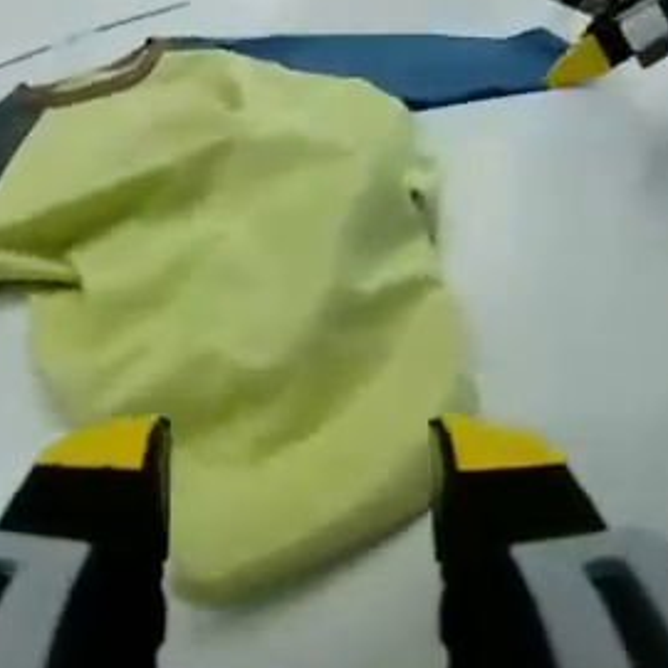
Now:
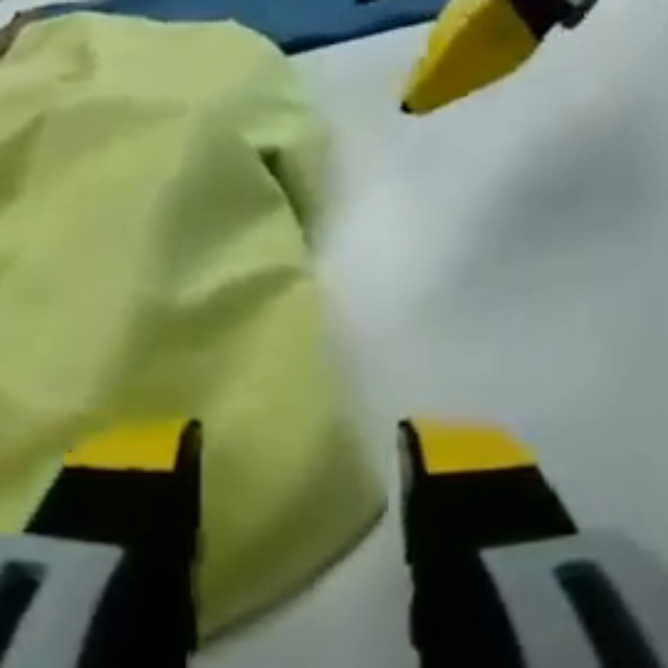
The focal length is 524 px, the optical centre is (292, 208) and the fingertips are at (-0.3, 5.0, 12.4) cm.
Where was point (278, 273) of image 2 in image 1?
[419, 280]
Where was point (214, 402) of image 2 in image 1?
[370, 375]
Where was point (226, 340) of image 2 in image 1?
[383, 327]
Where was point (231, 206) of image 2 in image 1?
[392, 226]
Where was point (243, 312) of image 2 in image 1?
[394, 309]
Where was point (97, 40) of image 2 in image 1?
[239, 78]
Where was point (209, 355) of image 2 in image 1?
[376, 332]
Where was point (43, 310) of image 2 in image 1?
[245, 291]
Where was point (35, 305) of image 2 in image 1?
[237, 286]
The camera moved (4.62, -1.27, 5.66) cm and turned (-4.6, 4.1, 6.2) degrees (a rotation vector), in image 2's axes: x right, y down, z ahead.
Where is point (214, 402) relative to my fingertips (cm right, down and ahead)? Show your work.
Match in image 1: (370, 375)
Lens distortion: too large to triangulate
Depth by eye ~ 13.8 cm
Right of the camera ~ -2.2 cm
Down from the camera ~ 5.4 cm
Offset = (right, down, depth) - fingertips = (-2.2, 5.4, 13.8) - (-0.3, 5.0, 12.4) = (-1.9, 0.4, 1.4) cm
Between the fingers? maybe
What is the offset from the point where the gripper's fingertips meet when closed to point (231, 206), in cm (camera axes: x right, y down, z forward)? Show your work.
Match in image 1: (392, 226)
Lens distortion: small
Without the rotation = (392, 226) rotated by (4.6, -4.1, -6.2) degrees = (353, 175)
Disparity in x = 353 - 231 = 122 px
Pixels from centre = 353 - 292 = 61 px
Depth = (focal length * move right - pixels from centre * move ahead) / disparity = (524 * 4.62 - 61 * 5.66) / 122 = (2420.88 - 345.26) / 122 = 2075.62 / 122 = 17.0 cm
Right of the camera = (x - centre x) * depth / focal length = (231 - 292) * 17.0 / 524 = -2.0 cm
Down from the camera = (y - centre y) * depth / focal length = (206 - 208) * 17.0 / 524 = -0.1 cm
Offset = (right, down, depth) - fingertips = (-2.0, -0.1, 17.0) - (-0.3, 5.0, 12.4) = (-1.7, -5.1, 4.6) cm
Between the fingers? no
